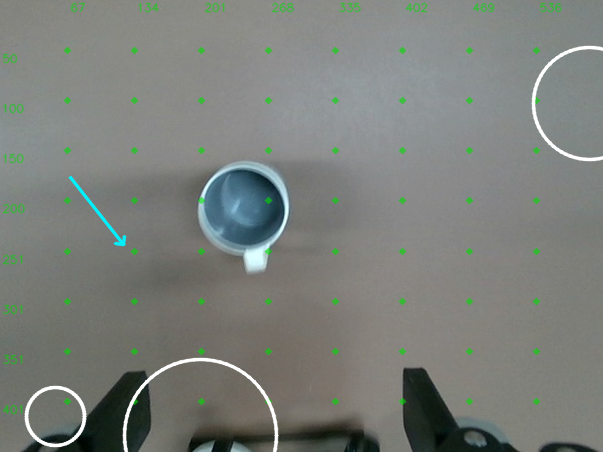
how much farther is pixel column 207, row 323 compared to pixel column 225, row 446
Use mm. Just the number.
73

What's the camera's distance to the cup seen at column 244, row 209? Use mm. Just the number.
490

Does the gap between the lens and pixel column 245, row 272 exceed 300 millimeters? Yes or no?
yes

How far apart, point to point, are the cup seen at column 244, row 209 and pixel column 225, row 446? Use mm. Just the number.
252

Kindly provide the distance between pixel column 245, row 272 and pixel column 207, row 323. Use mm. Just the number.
80

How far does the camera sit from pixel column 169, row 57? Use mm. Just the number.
462

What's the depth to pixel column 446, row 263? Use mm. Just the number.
508

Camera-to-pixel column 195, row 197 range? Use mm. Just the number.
492

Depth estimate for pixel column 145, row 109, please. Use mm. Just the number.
473

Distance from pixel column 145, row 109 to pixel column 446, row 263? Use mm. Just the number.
385

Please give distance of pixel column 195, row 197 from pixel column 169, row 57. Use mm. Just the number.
154

